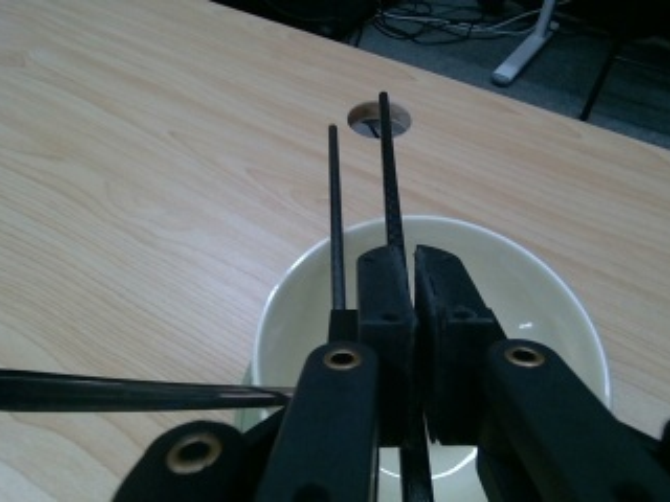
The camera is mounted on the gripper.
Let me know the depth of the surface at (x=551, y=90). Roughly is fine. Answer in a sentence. That's 147 centimeters.
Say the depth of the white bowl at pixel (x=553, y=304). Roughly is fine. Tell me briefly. 17 centimeters.
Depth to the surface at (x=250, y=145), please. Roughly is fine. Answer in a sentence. It's roughly 34 centimeters from the lens.
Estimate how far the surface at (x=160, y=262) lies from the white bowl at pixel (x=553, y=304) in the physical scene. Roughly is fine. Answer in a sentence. My estimate is 21 centimeters.
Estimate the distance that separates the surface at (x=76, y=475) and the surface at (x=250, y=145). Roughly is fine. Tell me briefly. ~22 centimeters
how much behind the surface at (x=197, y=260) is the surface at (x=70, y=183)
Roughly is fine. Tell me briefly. Around 4 centimeters, I think.
